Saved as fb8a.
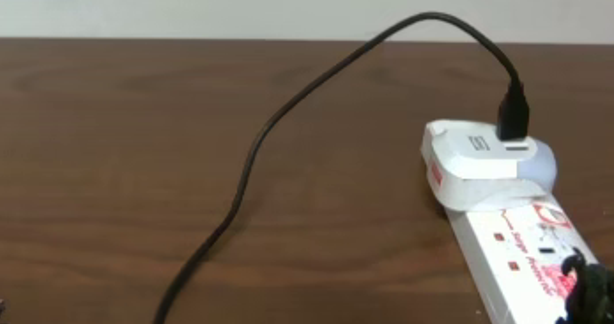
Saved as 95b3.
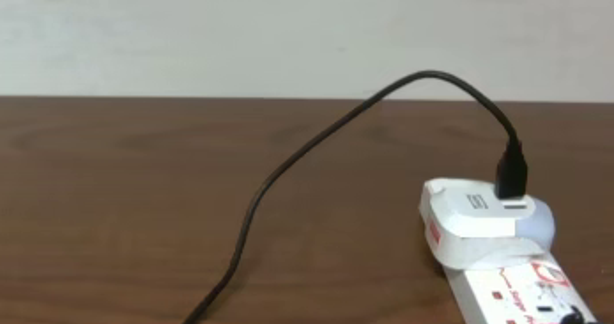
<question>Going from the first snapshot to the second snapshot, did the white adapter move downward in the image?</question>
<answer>yes</answer>
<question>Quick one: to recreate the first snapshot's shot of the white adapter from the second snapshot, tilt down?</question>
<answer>yes</answer>
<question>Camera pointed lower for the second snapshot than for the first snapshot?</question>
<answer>no</answer>
